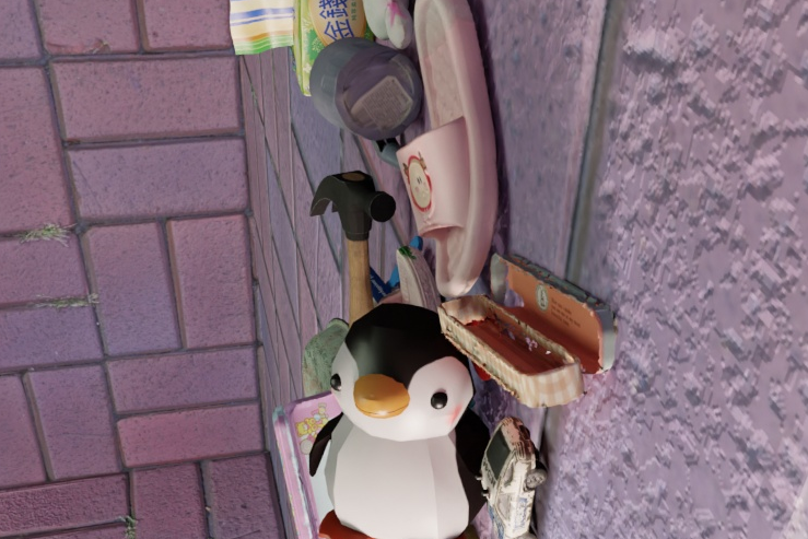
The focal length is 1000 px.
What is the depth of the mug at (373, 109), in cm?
90.2
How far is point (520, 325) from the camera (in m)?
0.58
